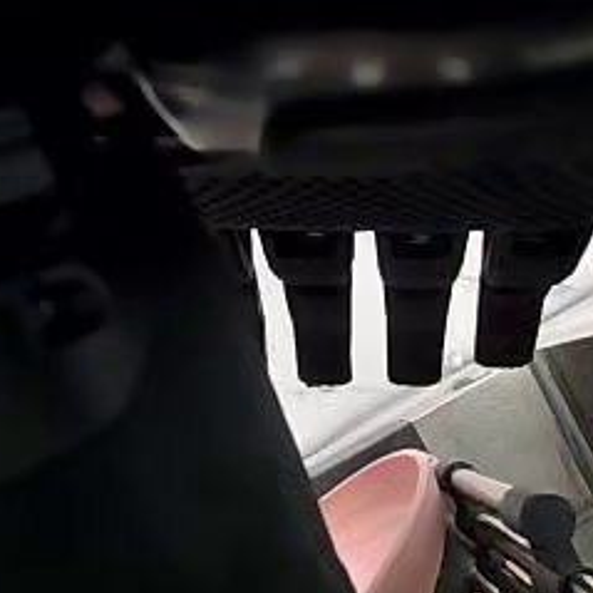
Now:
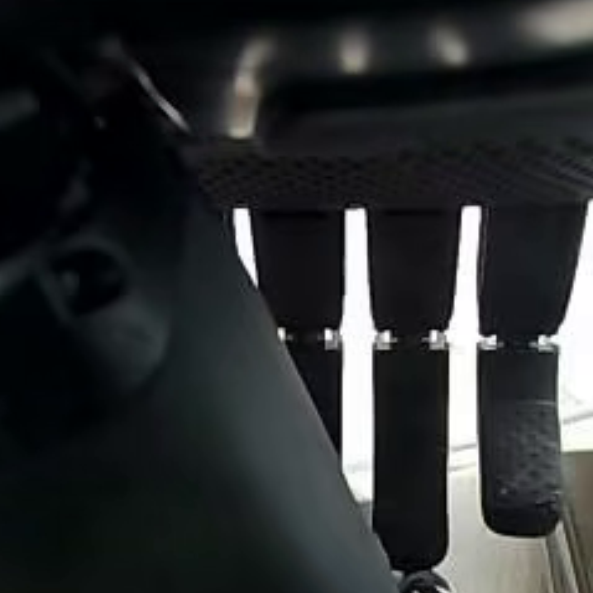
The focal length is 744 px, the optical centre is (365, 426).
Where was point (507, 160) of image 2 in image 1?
on the gripper
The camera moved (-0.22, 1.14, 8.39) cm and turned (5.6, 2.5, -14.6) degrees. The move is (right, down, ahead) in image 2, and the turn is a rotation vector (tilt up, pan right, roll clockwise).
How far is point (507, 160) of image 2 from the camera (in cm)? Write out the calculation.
In image 1: it moves with the camera, so can't triangulate
Depth: about 7.9 cm
